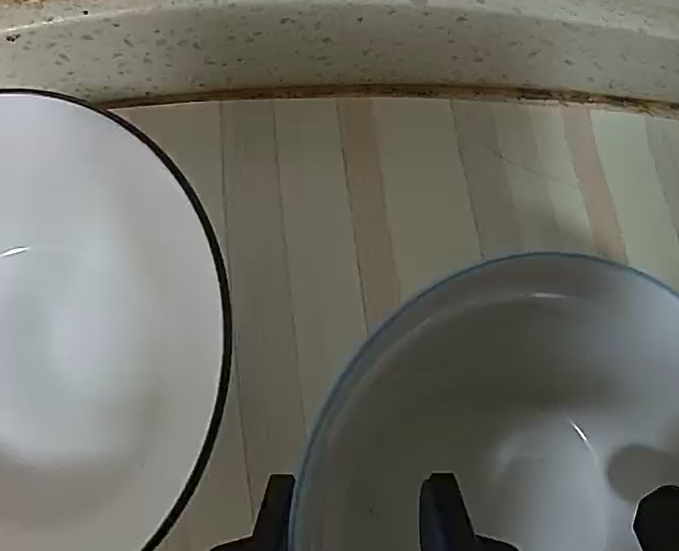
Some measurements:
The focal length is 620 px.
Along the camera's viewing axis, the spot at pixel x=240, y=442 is 0.169 meters out.
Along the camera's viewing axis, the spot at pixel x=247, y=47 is 0.196 meters out.
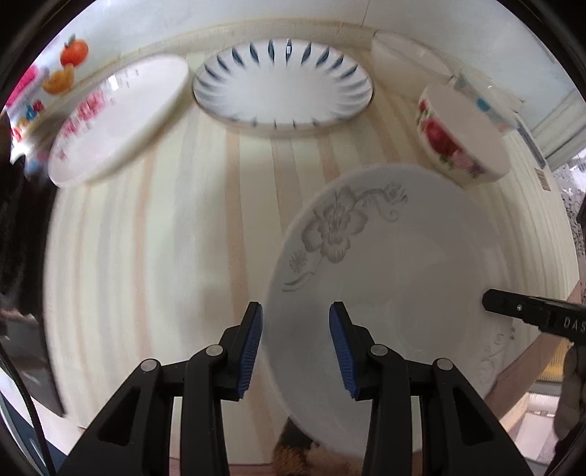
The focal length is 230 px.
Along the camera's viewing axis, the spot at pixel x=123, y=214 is 0.161 meters out.
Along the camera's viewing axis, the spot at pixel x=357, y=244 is 0.150 meters out.
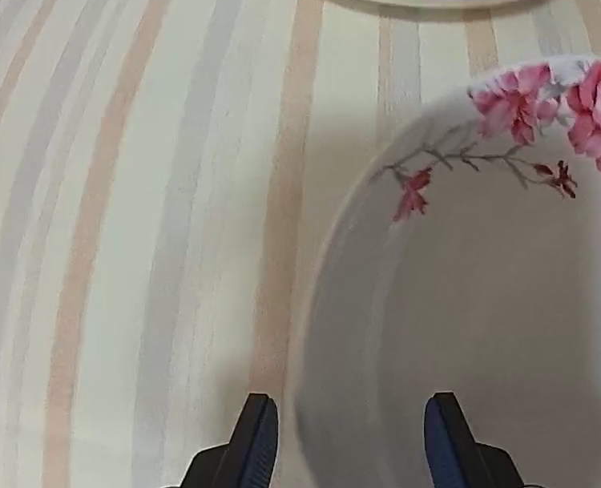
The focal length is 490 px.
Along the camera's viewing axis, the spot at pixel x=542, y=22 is 0.198 meters out.
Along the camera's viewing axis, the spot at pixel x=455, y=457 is 0.079 meters out.
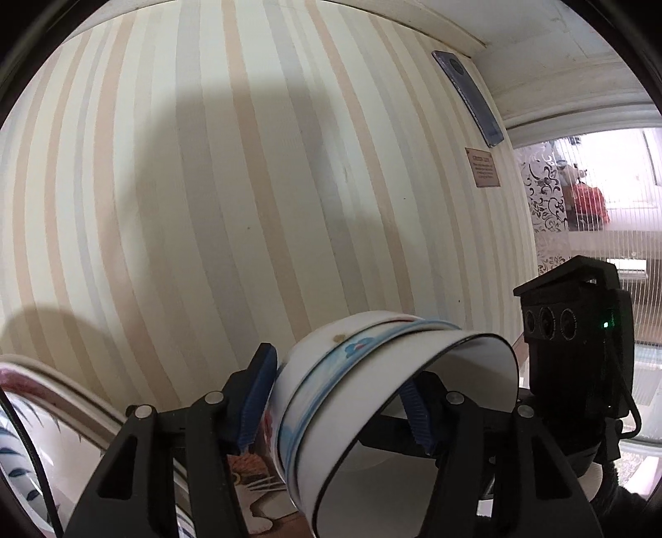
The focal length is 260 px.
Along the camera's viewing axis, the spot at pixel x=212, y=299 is 0.125 meters out.
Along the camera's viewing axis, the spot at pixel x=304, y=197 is 0.148 meters out.
